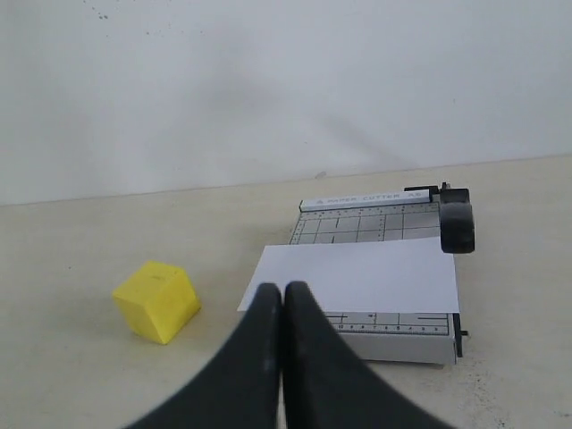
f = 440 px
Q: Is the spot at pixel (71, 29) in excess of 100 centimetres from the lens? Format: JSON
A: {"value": false}
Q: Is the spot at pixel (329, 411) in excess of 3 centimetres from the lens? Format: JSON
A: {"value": true}
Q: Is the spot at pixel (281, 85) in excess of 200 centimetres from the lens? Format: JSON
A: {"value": false}
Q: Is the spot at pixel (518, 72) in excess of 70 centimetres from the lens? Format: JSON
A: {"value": false}
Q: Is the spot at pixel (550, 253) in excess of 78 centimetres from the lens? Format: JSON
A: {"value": false}
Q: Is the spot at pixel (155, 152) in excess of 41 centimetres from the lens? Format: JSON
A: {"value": true}
